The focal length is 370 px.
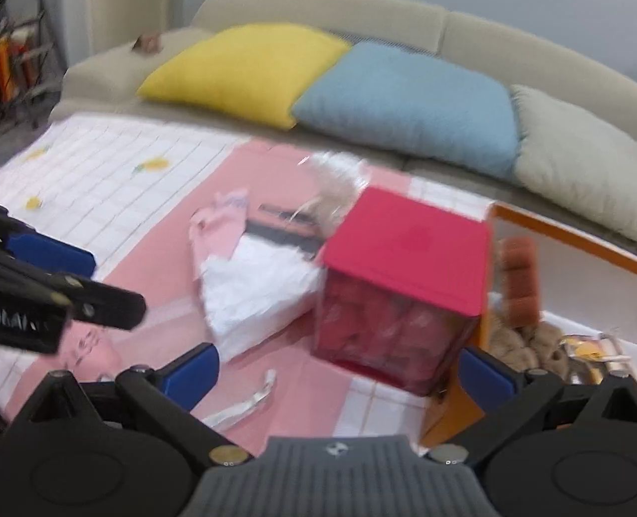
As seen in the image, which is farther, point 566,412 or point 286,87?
point 286,87

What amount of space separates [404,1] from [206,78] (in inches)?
33.93

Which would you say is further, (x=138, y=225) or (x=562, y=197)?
(x=562, y=197)

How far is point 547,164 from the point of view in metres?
0.54

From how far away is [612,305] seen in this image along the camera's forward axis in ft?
1.11

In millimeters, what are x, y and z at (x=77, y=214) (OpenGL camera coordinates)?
(-353, 63, -464)

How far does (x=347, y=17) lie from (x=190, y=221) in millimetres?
1073

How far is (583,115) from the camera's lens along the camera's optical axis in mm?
676

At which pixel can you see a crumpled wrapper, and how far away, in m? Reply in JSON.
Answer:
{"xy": [245, 404], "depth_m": 0.287}

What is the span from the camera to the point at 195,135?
2.155 feet

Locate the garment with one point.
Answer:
(256, 286)

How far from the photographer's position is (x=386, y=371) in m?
0.31

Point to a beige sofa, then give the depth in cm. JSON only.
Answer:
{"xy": [445, 27], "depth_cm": 105.0}

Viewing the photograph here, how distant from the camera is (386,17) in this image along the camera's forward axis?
1092 mm

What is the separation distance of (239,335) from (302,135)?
0.49 metres

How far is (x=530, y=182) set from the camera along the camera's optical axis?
1.815 ft

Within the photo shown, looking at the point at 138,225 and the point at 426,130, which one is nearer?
the point at 138,225

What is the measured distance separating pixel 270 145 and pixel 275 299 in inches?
15.68

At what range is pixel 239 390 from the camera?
11.98 inches

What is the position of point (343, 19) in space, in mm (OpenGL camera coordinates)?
(78, 849, -1132)
